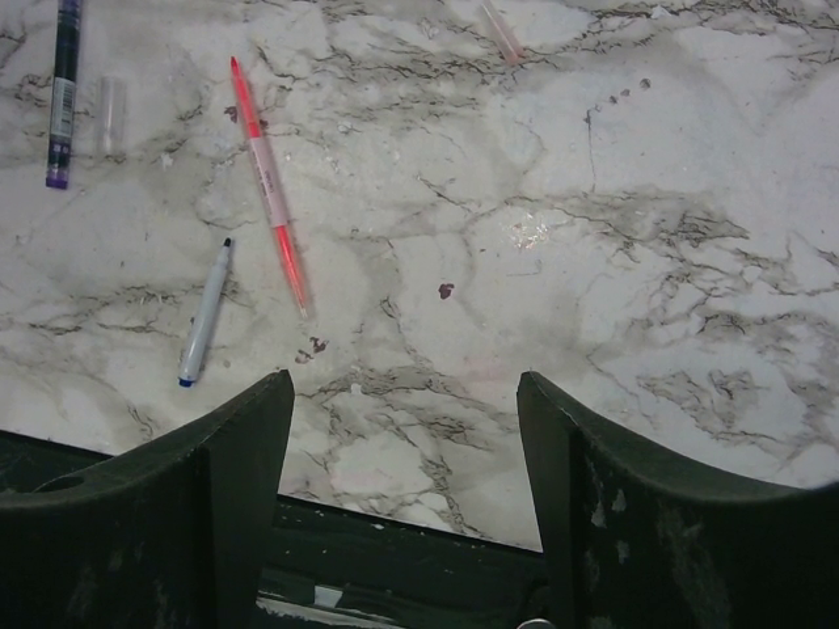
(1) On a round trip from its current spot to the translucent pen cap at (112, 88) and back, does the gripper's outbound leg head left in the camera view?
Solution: yes
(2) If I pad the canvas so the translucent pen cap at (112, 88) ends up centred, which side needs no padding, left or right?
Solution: right
